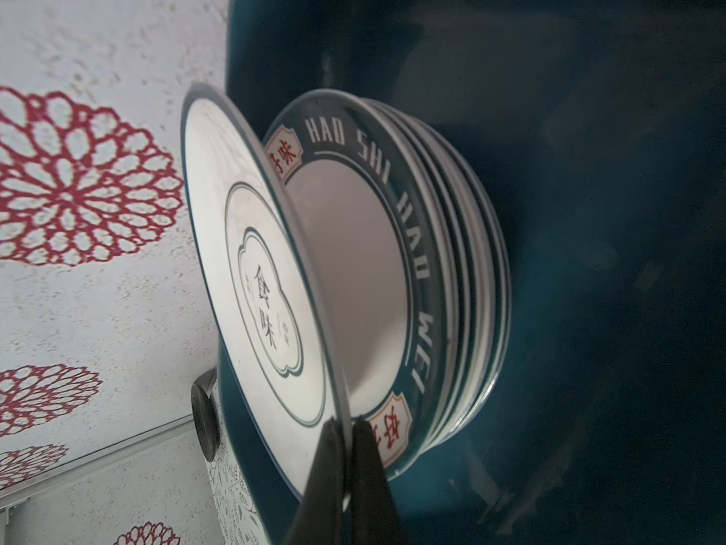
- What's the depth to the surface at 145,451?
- 0.752 m.
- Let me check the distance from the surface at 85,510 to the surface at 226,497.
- 0.334 m.
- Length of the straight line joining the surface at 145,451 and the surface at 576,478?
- 0.954 m.
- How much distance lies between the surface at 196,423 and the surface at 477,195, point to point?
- 0.771 m.
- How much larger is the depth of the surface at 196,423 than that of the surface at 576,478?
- 0.537 m.
